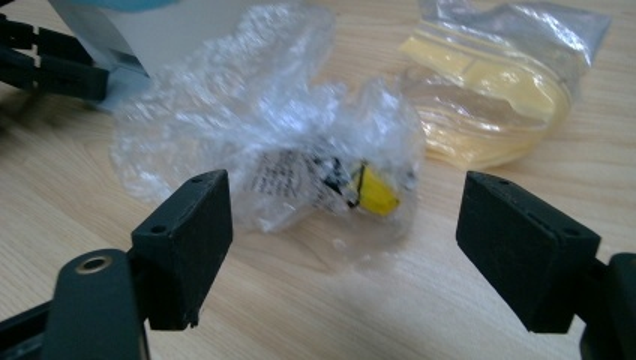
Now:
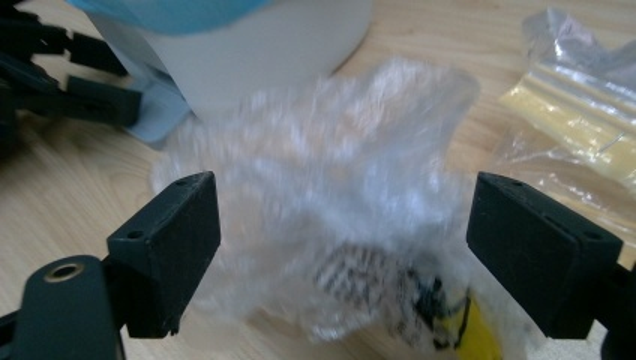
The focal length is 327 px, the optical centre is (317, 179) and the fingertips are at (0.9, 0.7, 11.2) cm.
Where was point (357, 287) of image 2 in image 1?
[282, 182]
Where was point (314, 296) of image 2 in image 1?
[256, 200]
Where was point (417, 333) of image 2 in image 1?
[332, 199]
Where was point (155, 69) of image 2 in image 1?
[118, 53]
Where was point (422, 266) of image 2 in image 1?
[321, 153]
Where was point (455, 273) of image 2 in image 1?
[349, 153]
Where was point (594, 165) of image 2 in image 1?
[459, 82]
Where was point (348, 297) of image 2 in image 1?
[278, 191]
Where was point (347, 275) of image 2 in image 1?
[272, 176]
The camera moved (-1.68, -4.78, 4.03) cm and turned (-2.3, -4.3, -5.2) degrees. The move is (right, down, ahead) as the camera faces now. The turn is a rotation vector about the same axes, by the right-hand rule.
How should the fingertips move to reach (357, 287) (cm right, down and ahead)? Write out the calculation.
In image 1: (282, 182)
Lens distortion: small
Without the rotation = (282, 182) rotated by (2.3, 4.3, 5.2) degrees = (307, 167)
Parallax in y = 167 - 287 = -120 px
Pixels from centre = 167 - 179 = -12 px
Depth = (focal length * move down - pixels from centre * move ahead) / parallax = (327 * (-4.78) - (-12) * 4.03) / (-120) = (-1563.06 - (-48.36)) / (-120) = -1514.7 / (-120) = 12.6 cm
Right of the camera = (x - centre x) * depth / focal length = (357 - 317) * 12.6 / 327 = 1.5 cm
Down from the camera = (y - centre y) * depth / focal length = (287 - 179) * 12.6 / 327 = 4.2 cm
Offset = (right, down, depth) - fingertips = (1.5, 4.2, 12.6) - (0.9, 0.7, 11.2) = (0.6, 3.5, 1.4) cm
Between the fingers? no
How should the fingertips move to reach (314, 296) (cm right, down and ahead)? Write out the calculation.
In image 1: (256, 200)
Lens distortion: small
Without the rotation = (256, 200) rotated by (2.3, 4.3, 5.2) degrees = (280, 182)
Parallax in y = 182 - 296 = -114 px
Pixels from centre = 182 - 179 = 3 px
Depth = (focal length * move down - pixels from centre * move ahead) / parallax = (327 * (-4.78) - 3 * 4.03) / (-114) = (-1563.06 - 12.09) / (-114) = -1575.15 / (-114) = 13.8 cm
Right of the camera = (x - centre x) * depth / focal length = (314 - 317) * 13.8 / 327 = -0.1 cm
Down from the camera = (y - centre y) * depth / focal length = (296 - 179) * 13.8 / 327 = 4.9 cm
Offset = (right, down, depth) - fingertips = (-0.1, 4.9, 13.8) - (0.9, 0.7, 11.2) = (-1.0, 4.2, 2.6) cm
Between the fingers? no
